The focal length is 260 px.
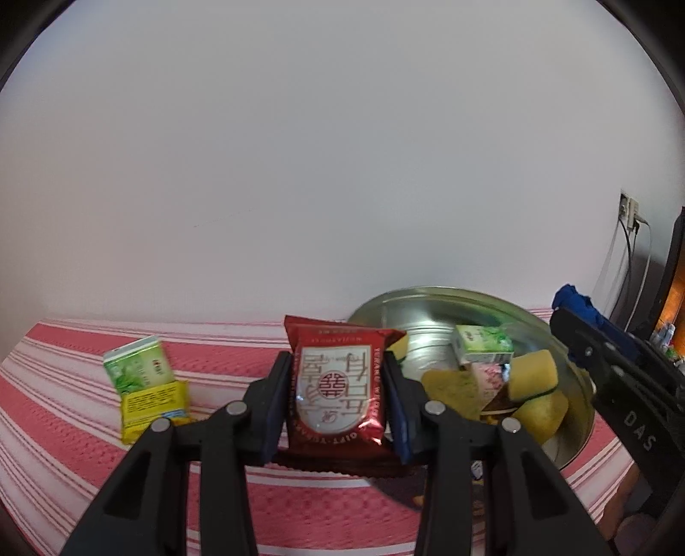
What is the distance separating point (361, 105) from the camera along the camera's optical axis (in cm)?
22.8

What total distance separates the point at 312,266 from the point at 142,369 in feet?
0.76

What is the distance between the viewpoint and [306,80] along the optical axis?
0.674 ft

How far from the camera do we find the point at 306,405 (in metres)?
0.09

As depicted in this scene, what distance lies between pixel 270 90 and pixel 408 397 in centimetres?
30.2

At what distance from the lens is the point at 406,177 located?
0.909ft

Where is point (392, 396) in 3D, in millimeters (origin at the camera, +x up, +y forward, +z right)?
(-34, 88, 19)

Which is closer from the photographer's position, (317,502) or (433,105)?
(317,502)

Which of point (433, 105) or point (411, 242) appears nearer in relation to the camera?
point (433, 105)

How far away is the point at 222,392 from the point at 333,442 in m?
0.21

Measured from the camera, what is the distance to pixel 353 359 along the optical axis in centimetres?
9.9

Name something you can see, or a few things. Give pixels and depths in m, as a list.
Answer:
- round metal tin (466, 299): 0.316 m
- green packet (139, 370): 0.199 m
- yellow packet (152, 404): 0.181 m
- green box (481, 344): 0.269 m
- red snack packet (338, 382): 0.094 m

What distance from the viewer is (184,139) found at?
0.22 metres

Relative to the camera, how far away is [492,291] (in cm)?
37.0

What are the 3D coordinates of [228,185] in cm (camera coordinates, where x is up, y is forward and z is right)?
(13.0, 26.1, -12.6)

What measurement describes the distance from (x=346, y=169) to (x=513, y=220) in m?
0.25

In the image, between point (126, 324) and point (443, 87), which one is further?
point (126, 324)

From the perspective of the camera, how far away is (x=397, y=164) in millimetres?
269
